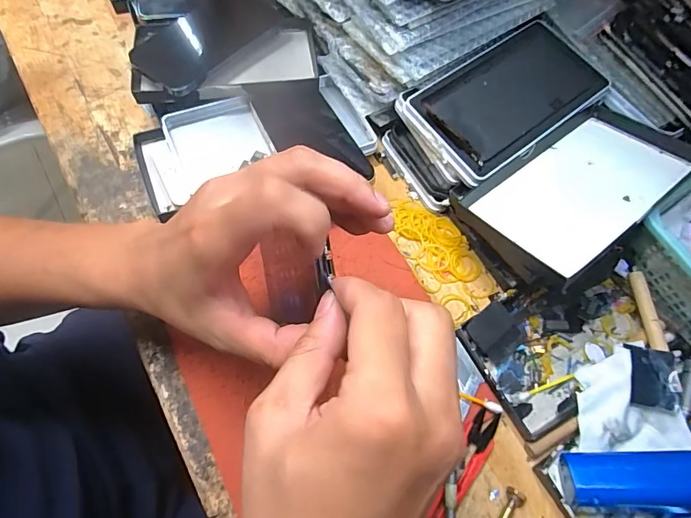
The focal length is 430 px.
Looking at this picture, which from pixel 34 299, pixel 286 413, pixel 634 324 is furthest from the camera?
pixel 634 324

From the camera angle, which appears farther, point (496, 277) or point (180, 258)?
point (496, 277)

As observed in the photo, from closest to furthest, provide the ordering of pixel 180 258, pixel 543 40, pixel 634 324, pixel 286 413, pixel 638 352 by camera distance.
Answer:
pixel 286 413 < pixel 180 258 < pixel 638 352 < pixel 634 324 < pixel 543 40

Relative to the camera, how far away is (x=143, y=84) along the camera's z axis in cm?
40.4

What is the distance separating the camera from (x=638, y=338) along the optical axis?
1.158ft

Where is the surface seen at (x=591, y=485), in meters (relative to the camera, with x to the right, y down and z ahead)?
(0.162, 0.149, 0.283)

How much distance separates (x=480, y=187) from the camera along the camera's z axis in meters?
0.357

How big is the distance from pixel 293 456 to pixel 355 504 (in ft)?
0.087

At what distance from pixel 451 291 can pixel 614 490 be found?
0.178 metres

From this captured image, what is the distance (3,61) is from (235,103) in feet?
1.693

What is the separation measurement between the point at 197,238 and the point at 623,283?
359 mm

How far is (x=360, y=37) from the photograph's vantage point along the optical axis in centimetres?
40.0

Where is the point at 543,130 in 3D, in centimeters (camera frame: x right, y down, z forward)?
(17.2, -11.2, 37.7)

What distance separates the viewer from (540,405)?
0.336 meters

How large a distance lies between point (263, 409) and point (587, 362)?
0.948 feet

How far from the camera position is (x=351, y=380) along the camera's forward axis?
0.505ft

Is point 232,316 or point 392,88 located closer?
point 232,316

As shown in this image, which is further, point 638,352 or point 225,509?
point 638,352

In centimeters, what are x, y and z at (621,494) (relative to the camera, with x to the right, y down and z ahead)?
(17.8, 15.1, 27.8)

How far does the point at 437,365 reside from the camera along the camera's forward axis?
17.2 cm

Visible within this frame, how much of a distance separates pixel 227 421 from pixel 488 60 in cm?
38.3

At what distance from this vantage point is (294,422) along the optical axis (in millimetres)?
168

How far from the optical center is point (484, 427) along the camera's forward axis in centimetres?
32.7
